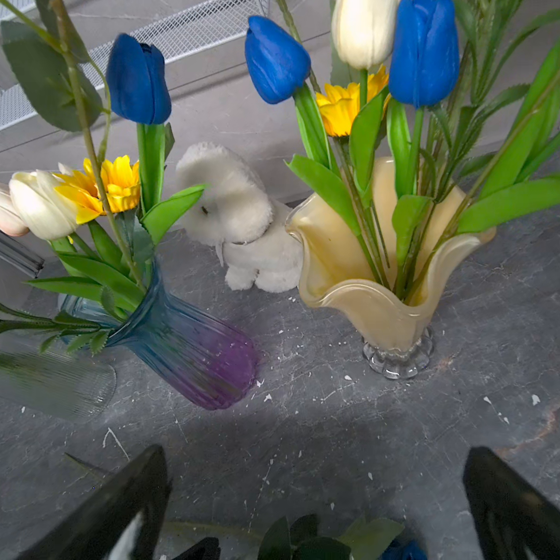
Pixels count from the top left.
To pass between the yellow flower at 78,189 and the vase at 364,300 without going around either, which side of the vase should the fingers skim past, left or right?
=> Left.
If a detector's box for the vase landed squarely on the yellow flower at 78,189, is the box displaced to the right or left of where it belongs?
=> Left.
In OpenGL-style texture coordinates with v = 0 at the bottom of the image, which has the greater v, the yellow flower at 78,189 or the vase?
=> The yellow flower.
To place a caption next to the white plush toy inside the gap between the white plush toy and the gripper, should it sit to the right or left of the white plush toy?
=> Right.
